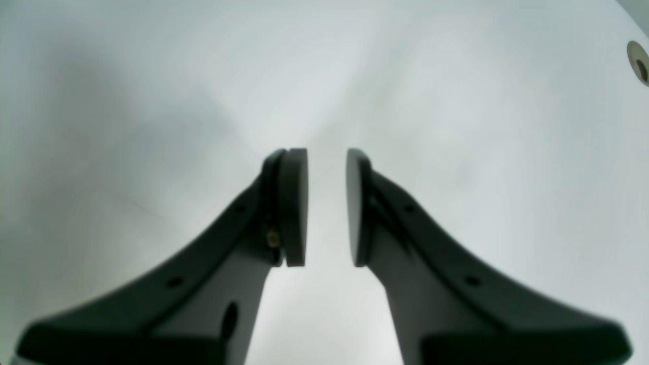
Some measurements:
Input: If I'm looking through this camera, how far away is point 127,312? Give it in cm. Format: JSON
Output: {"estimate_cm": 4.8}
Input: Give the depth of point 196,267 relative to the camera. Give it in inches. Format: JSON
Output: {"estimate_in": 2.4}
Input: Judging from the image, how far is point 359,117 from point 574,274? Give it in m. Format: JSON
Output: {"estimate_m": 0.295}
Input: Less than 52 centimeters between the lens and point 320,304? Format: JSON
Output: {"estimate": true}
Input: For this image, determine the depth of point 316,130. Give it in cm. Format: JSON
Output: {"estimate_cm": 26.9}
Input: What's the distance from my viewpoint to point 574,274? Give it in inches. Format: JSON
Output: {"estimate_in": 12.0}
